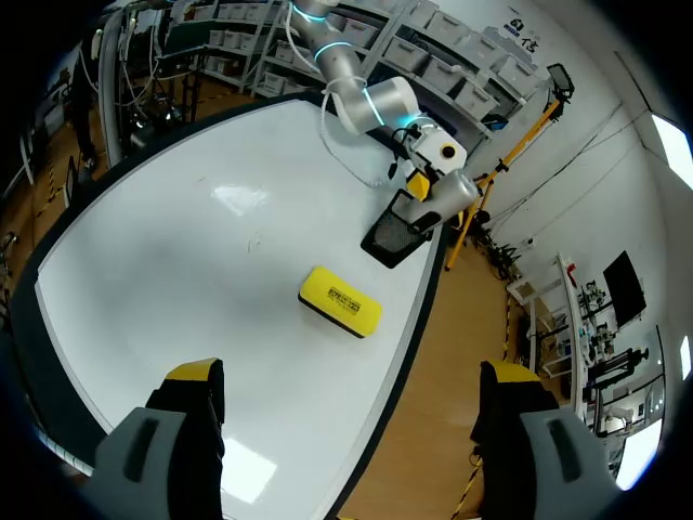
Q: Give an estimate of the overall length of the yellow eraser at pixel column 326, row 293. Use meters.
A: ~0.11 m
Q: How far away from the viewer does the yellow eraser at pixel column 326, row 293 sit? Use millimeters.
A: ~295 mm
